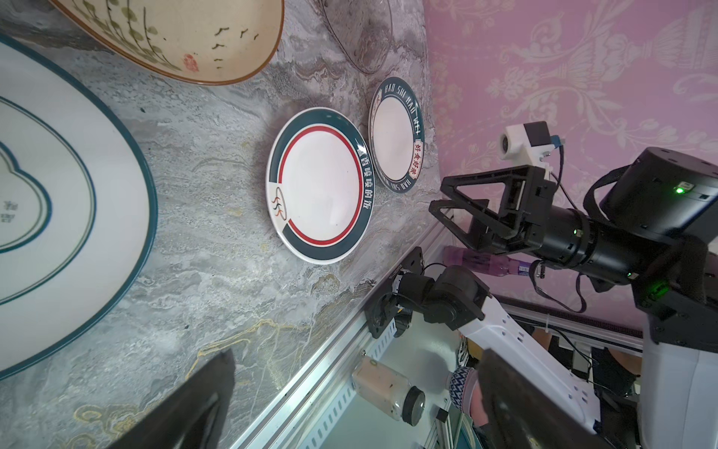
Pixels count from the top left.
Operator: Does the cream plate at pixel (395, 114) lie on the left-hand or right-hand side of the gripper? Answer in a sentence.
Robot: Relative to my fingers, the cream plate at pixel (395, 114) is on my right.
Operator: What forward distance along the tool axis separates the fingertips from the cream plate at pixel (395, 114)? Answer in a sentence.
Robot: Moving straight along its axis, the tool tip reaches the level of the cream plate at pixel (395, 114) after 416 mm.
